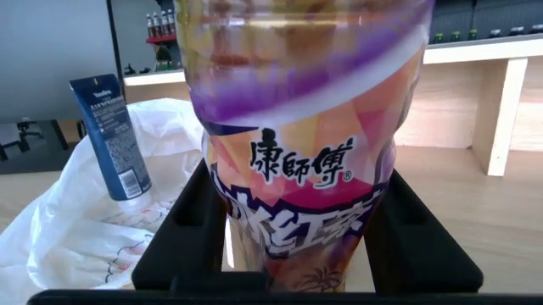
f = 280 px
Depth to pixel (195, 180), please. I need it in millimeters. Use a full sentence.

Pixel (195, 180) has a depth from the camera of 99 mm.

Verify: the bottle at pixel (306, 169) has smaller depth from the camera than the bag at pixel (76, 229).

yes

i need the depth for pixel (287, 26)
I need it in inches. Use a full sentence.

From where the picture was taken, pixel (287, 26) is about 2.1 in away.

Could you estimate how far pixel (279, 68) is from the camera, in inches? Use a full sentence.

Pixel (279, 68) lies at roughly 2.3 in from the camera.

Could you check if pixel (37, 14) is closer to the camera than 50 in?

yes

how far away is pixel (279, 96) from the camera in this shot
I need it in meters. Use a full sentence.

In this image, the depth of pixel (279, 96) is roughly 0.062 m.

